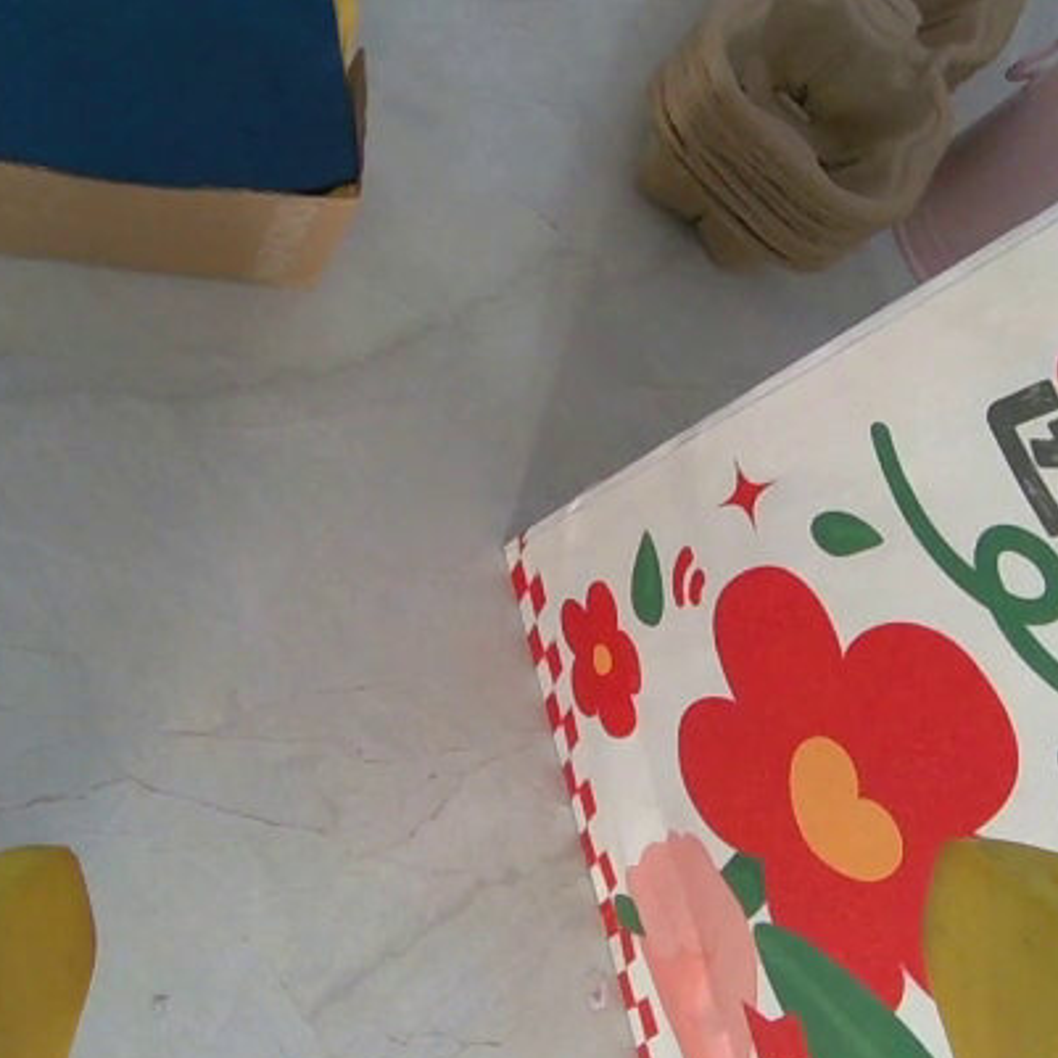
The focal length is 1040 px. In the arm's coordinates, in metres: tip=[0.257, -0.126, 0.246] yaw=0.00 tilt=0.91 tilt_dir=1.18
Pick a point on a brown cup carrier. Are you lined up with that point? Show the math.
Brown cup carrier: at (779, 135)
Where the gripper would land if lowered vertically: (138, 903)
Error right in the image ≈ 0.175 m
Error up in the image ≈ 0.252 m
Image right, in the arm's axes = (cos(yaw), sin(yaw)) = (cos(0.00), sin(0.00)) = (1.000, 0.000)
Image up, in the arm's axes = (-sin(yaw), cos(yaw)) = (0.000, 1.000)
Move = error right × image right + error up × image up = 0.175 × (1.000, 0.000) + 0.252 × (0.000, 1.000) = (0.175, 0.252) m
Goal = tip + move = (0.257, -0.126) + (0.175, 0.252) = (0.432, 0.126) m
Distance to move = √(0.175² + 0.252²) = 0.307 m
Lined up (within 0.02 m)? 0.307 ≥ 0.02, so no
